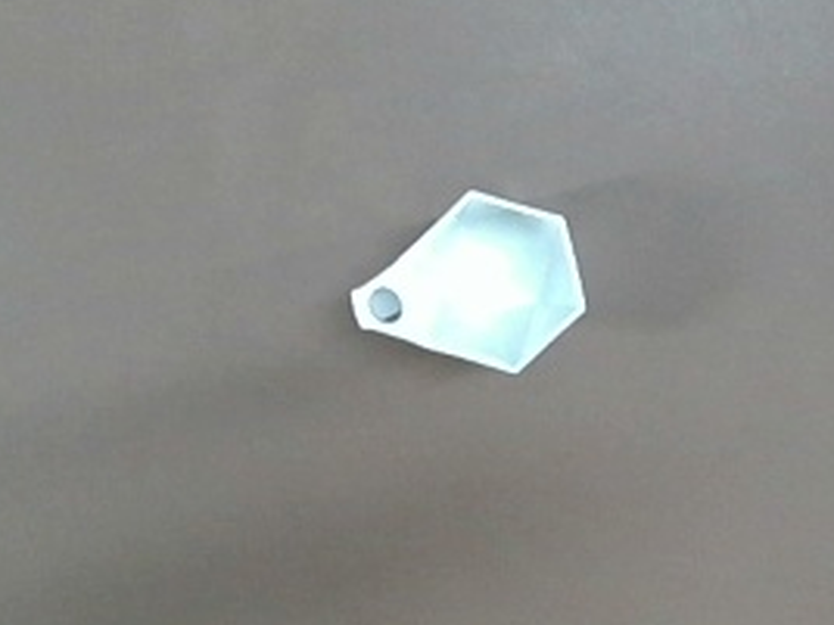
**Question:** Ignore everything else; how wide is the cup? No need to be exact.
**Answer:** 4in.

**Question:** Depth reading at the cup? No need to be exact.
**Answer:** 25in.

